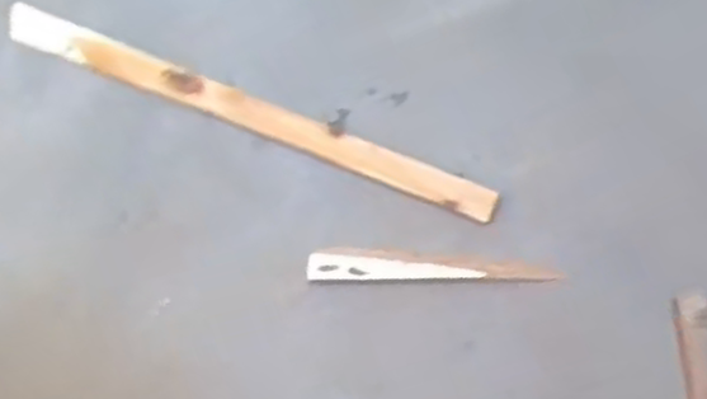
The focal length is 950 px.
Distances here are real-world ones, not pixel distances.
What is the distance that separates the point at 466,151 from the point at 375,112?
0.148 meters

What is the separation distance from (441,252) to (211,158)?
1.168 feet

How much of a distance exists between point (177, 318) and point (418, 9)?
582mm

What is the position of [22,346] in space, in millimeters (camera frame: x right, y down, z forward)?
(-460, 204, 1319)

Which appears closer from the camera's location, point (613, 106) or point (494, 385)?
point (494, 385)

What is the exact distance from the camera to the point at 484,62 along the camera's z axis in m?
1.426

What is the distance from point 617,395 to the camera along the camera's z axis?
1270 mm

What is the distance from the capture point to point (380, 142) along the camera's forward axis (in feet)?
4.556

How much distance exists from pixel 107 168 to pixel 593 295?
72.1 cm

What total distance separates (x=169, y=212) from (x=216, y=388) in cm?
26.1

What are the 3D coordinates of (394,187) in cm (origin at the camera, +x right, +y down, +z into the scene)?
(5.8, -1.7, 134.0)

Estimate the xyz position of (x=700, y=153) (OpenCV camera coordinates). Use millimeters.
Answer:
(518, -69, 1410)

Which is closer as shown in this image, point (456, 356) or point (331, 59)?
point (456, 356)

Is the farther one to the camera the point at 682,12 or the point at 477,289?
the point at 682,12

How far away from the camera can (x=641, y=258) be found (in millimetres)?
1348

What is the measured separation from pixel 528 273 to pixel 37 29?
2.681 ft

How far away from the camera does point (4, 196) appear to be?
138.8cm

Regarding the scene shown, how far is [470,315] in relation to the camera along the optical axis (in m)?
1.295

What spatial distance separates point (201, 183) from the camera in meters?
1.358

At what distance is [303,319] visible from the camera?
1303 millimetres

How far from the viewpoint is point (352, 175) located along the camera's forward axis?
1.343 metres
